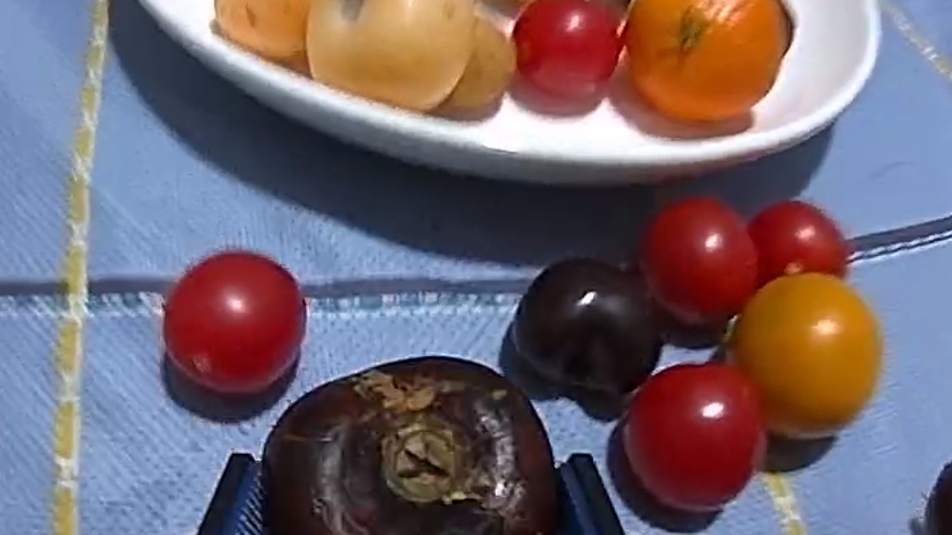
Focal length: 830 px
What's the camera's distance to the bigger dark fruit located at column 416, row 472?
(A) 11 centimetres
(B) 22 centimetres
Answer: (A) 11 centimetres
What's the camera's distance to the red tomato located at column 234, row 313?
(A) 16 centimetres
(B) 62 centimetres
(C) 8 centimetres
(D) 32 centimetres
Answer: (A) 16 centimetres
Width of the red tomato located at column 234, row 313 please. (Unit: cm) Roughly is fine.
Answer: 3 centimetres.
